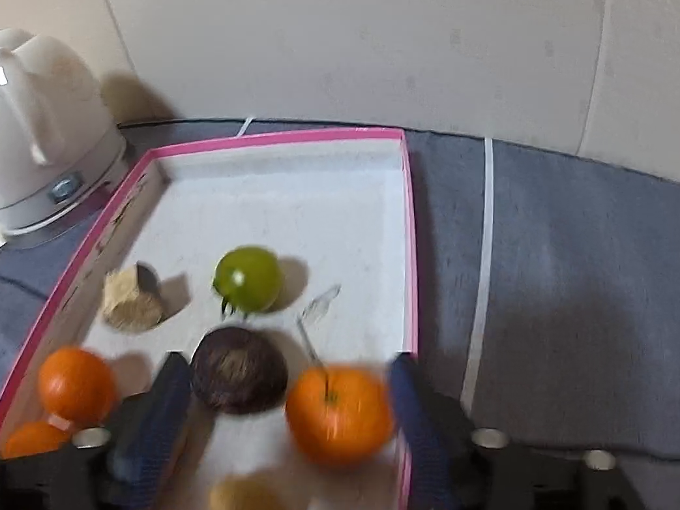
Vertical direction of the green fruit seen at 249,277 from the orange seen at 75,380 in the frame: up
Horizontally in the image, the grey-blue cloth seen at 618,336 is, relative to the green fruit seen at 249,277, to the right.
The orange seen at 75,380, compared to the grey-blue cloth seen at 618,336, appears on the left side in the image.
